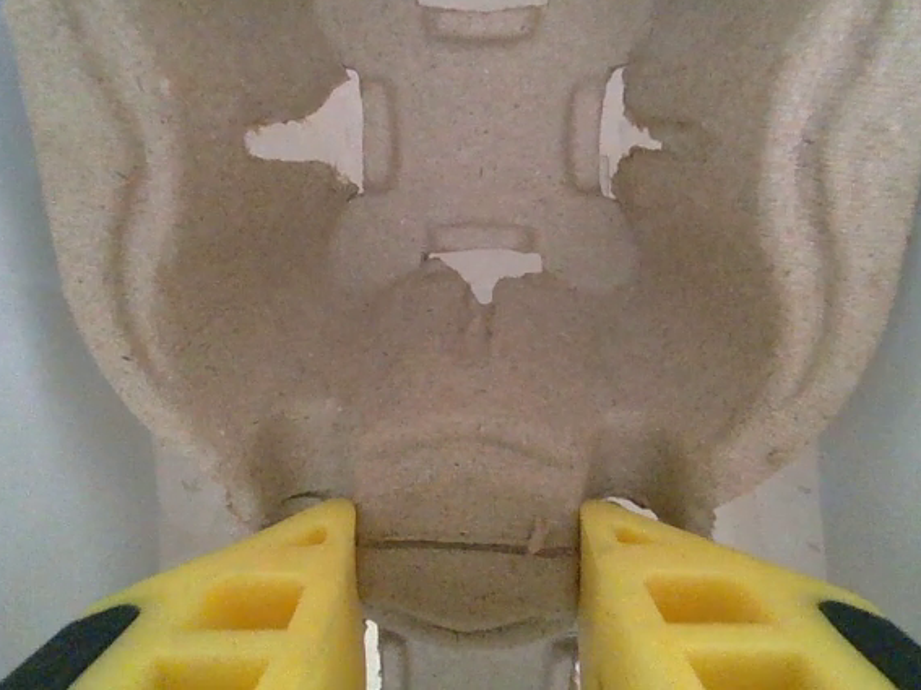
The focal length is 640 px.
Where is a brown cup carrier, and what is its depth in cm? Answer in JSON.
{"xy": [276, 309], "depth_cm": 10.1}
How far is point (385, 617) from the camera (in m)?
0.085
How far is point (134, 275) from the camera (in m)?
0.082
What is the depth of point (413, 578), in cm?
8.7
